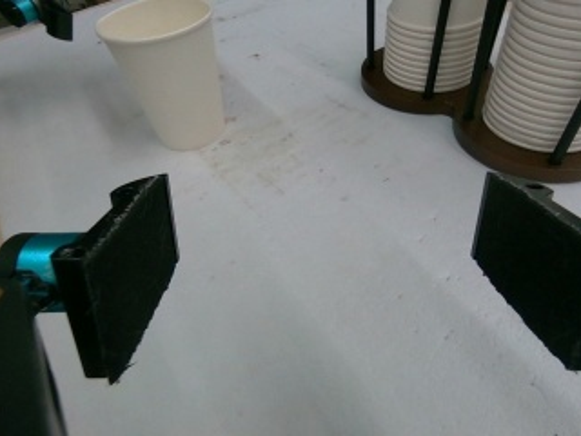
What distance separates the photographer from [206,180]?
11.00 inches

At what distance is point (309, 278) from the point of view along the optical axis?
0.215m

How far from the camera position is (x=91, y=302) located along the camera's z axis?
0.069 meters

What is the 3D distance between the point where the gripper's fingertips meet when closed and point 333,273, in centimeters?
10.7

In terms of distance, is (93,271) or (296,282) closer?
(93,271)

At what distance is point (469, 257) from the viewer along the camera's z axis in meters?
0.212

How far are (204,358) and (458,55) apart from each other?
0.865 ft

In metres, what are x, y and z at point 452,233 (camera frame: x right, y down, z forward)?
(0.093, 0.009, 0.224)

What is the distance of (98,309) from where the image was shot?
0.071 m

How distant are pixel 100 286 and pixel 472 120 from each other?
27.1cm

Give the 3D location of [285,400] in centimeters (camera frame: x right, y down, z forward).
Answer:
(-0.2, 8.0, 17.3)

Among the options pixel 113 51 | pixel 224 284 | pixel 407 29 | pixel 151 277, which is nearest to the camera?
pixel 151 277

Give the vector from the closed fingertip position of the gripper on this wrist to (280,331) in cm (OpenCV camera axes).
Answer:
(-1.5, 5.0, 8.4)

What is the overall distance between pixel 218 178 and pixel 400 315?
154 millimetres

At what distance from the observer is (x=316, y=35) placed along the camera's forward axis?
0.423 m

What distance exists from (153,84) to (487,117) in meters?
0.224

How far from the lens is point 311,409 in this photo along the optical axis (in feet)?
0.557

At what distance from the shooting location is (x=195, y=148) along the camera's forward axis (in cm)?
30.5

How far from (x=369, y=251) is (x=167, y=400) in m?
0.127

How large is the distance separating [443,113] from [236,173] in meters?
0.163

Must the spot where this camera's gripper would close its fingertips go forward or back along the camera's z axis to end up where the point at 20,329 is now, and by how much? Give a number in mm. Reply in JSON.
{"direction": "back", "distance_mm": 56}

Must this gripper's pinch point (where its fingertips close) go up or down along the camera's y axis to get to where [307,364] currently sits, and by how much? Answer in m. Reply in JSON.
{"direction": "down", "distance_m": 0.062}

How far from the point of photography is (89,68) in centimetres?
42.8

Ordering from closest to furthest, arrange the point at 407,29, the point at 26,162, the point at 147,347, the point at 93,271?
the point at 93,271 < the point at 147,347 < the point at 407,29 < the point at 26,162

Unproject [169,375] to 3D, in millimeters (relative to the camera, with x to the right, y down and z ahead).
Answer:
(-57, 75, 187)

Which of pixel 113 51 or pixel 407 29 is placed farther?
pixel 407 29

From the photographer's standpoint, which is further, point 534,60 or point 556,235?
point 534,60
